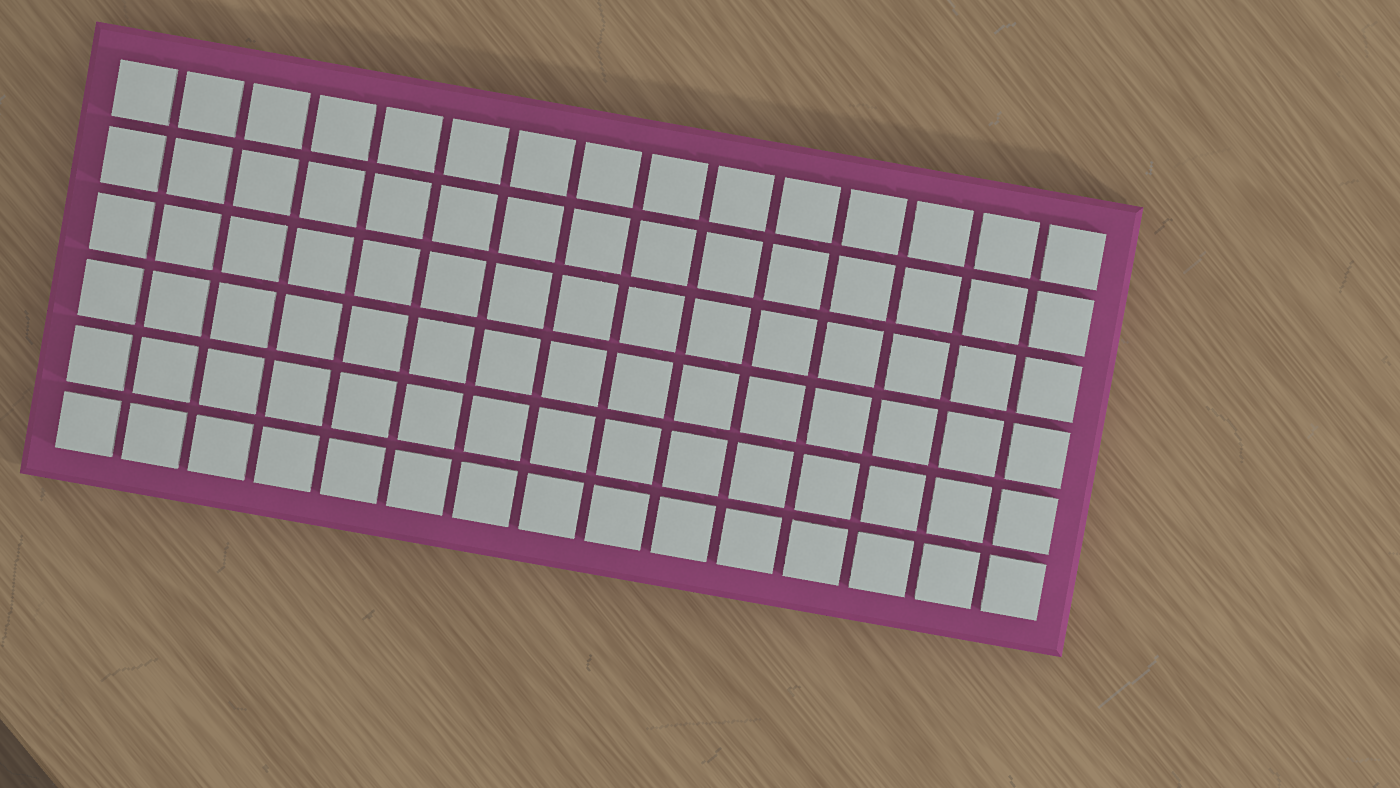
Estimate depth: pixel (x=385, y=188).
Approx. 101.3cm

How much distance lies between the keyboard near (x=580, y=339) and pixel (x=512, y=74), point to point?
Approx. 7.9cm

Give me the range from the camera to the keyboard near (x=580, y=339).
Approx. 101.8cm

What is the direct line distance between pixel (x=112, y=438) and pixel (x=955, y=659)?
Approx. 24.9cm

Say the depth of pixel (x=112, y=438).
Approx. 101.6cm

